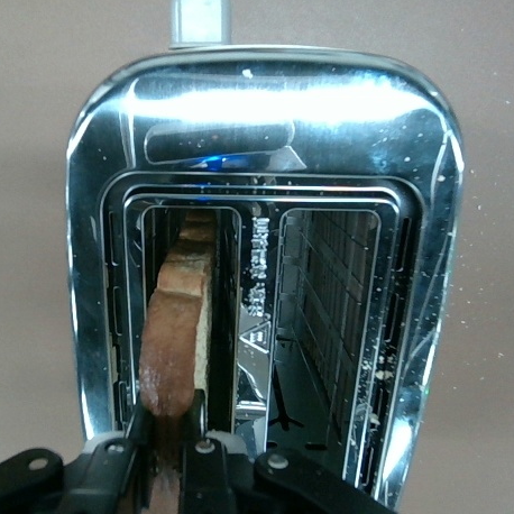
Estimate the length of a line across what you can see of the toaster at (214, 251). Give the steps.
Real size ≈ 14.8 cm
Edge pixels: (67, 226), (446, 292)
Apparent size = √((446 − 67)² + (292 − 226)²) = 385 px
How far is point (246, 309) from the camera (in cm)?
17.3
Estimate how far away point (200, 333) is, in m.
0.149
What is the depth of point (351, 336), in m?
0.186
